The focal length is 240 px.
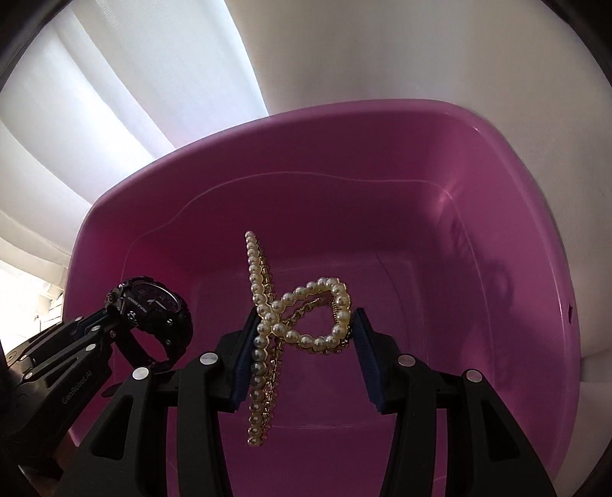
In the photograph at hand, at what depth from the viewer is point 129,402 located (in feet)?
0.158

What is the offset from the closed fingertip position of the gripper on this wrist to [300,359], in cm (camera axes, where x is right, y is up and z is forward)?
(-0.9, -7.0, 10.8)

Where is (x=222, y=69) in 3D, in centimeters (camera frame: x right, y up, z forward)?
(-6.0, 13.5, 11.7)

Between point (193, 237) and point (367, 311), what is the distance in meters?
0.190

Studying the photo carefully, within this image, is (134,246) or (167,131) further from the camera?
(134,246)

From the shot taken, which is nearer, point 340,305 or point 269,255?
point 340,305

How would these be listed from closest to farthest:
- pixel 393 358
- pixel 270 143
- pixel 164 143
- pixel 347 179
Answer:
pixel 393 358 → pixel 270 143 → pixel 347 179 → pixel 164 143

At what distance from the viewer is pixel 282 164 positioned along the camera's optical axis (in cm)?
14.3

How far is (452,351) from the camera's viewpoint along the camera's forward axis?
0.518ft

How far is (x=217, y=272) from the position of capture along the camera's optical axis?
0.270 m

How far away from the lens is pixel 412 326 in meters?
0.222

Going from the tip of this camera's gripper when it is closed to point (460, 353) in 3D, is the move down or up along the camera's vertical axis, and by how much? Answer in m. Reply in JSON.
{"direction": "down", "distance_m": 0.036}

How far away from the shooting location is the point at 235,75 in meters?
0.125

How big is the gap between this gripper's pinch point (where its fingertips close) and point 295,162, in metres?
0.100

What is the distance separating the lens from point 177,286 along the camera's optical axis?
0.879 ft

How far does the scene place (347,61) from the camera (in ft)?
0.293

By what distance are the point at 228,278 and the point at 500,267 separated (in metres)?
0.273

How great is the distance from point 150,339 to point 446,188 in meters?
0.325

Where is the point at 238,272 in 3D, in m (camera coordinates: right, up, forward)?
(-0.081, -0.014, 0.271)

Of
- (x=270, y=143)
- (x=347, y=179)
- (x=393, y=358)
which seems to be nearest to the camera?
(x=393, y=358)

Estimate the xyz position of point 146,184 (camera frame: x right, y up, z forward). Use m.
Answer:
(-0.122, 0.057, 0.141)

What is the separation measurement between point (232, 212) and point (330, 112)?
11.1cm

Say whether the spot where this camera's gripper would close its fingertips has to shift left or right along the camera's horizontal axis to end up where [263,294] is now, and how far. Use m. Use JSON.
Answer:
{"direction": "left", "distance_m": 0.023}

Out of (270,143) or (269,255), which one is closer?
(270,143)

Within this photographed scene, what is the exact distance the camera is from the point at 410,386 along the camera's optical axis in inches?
2.37

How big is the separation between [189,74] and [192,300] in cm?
26.2

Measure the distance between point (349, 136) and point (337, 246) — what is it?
0.125 meters
